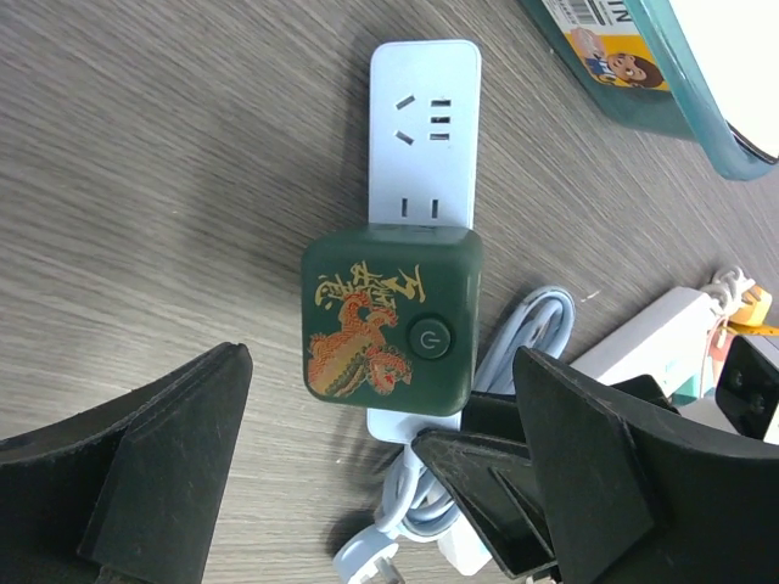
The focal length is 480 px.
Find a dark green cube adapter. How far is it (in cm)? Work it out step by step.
Position in the image: (391, 291)
Opposite edges: (301, 313), (476, 323)
Size in the image = √((476 − 301)² + (323 − 313)²) = 175 px
Physical size ≈ 5.4 cm
Depth = focal length × physical size ÷ size in the image = 480 × 5.4 ÷ 175 = 14.8 cm
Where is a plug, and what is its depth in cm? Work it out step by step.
Position in the image: (366, 556)
Opposite edges: (336, 554), (393, 554)
Size in the image = 393 − 336 = 57 px
Physical size ≈ 3.3 cm
Depth = focal length × physical size ÷ size in the image = 480 × 3.3 ÷ 57 = 27.8 cm
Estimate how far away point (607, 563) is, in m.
0.086
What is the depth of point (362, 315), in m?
0.146
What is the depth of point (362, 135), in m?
0.216
